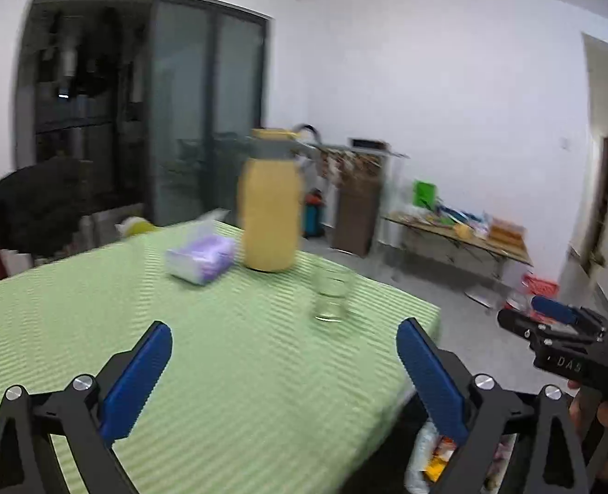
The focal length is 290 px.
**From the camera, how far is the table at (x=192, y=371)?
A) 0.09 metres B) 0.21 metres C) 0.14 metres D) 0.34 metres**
D)

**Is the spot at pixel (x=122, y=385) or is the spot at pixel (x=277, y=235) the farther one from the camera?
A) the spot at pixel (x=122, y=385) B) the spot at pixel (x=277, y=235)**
B)

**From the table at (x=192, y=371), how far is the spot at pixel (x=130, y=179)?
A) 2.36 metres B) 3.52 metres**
B)

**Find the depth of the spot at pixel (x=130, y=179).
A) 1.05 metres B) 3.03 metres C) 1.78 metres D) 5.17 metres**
B)

